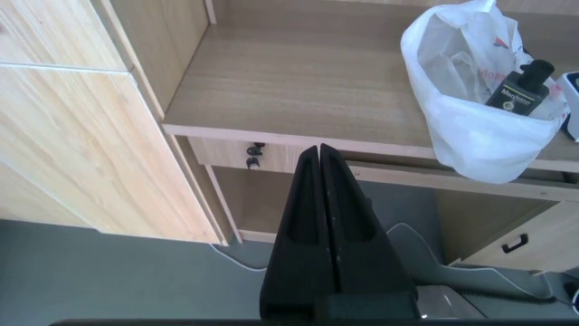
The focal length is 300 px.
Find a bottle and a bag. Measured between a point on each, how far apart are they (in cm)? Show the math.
Bottle: pixel (521, 91), depth ≈ 43.5 cm
Bag: pixel (461, 43), depth ≈ 57.4 cm
Gap across the image ≈ 12.8 cm
Depth gap = 57.4 − 43.5 = 13.9 cm
Total distance = √(gap across the image² + depth gap²) = √(12.8² + 13.9²) = 18.9 cm
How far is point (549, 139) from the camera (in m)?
0.408
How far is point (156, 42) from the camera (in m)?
0.473
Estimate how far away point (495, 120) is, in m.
0.408
